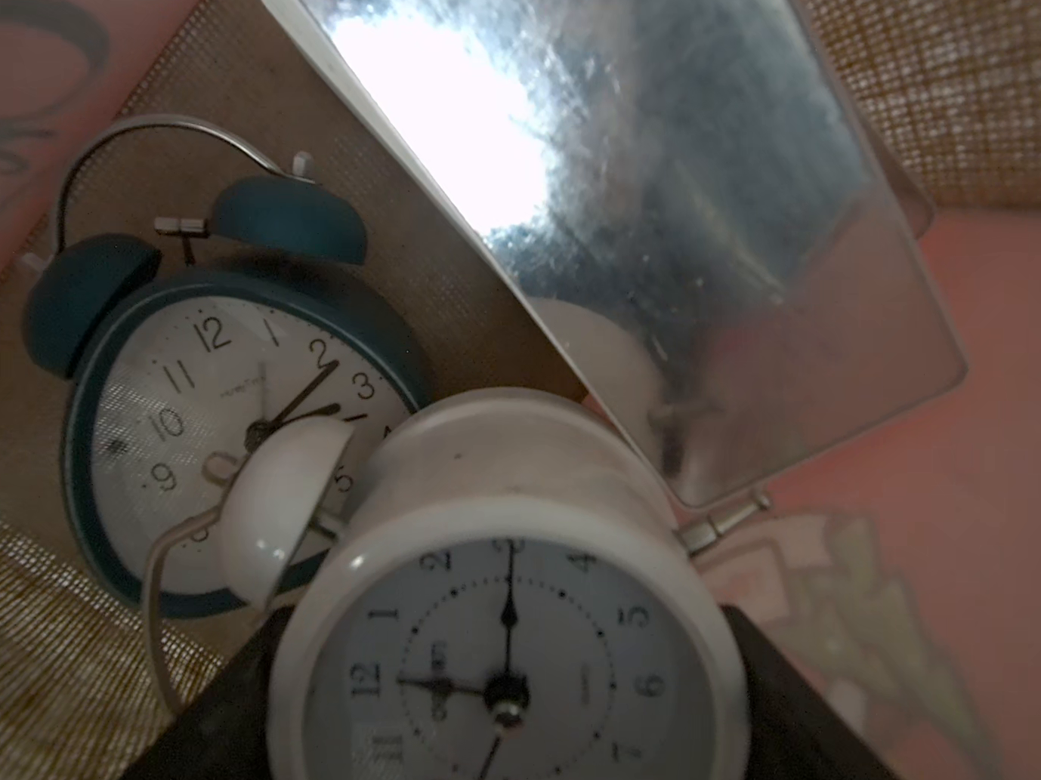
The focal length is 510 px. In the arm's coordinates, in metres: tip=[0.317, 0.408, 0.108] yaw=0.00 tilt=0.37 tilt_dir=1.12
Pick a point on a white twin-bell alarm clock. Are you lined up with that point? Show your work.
White twin-bell alarm clock: pixel (511, 663)
Where the gripper would land: (507, 641)
Error right in the image ~ -0.001 m
Error up in the image ~ 0.004 m
Image right, in the arm's axes = (cos(yaw), sin(yaw)) = (cos(0.00), sin(0.00)) = (1.000, 0.000)
Image up, in the arm's axes = (-sin(yaw), cos(yaw)) = (0.000, 1.000)
Move = error right * image right + error up * image up = -0.001 * (1.000, 0.000) + 0.004 * (0.000, 1.000) = (-0.001, 0.004) m
Goal = tip + move = (0.317, 0.408) + (-0.001, 0.004) = (0.316, 0.412) m
Distance to move = sqrt((-0.001)**2 + 0.004**2) = 0.004 m
Lined up (within 0.02 m)? 0.004 < 0.02, so yes
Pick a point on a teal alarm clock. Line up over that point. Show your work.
Teal alarm clock: pixel (220, 402)
Where the gripper would land: (507, 641)
Error right in the image ~ -0.064 m
Error up in the image ~ 0.034 m
Image right, in the arm's axes = (cos(yaw), sin(yaw)) = (cos(0.00), sin(0.00)) = (1.000, 0.000)
Image up, in the arm's axes = (-sin(yaw), cos(yaw)) = (0.000, 1.000)
Move = error right * image right + error up * image up = -0.064 * (1.000, 0.000) + 0.034 * (0.000, 1.000) = (-0.064, 0.034) m
Goal = tip + move = (0.317, 0.408) + (-0.064, 0.034) = (0.253, 0.442) m
Distance to move = sqrt((-0.064)**2 + 0.034**2) = 0.072 m
Lined up to begin with (within 0.02 m)? 0.072 >= 0.02, so no
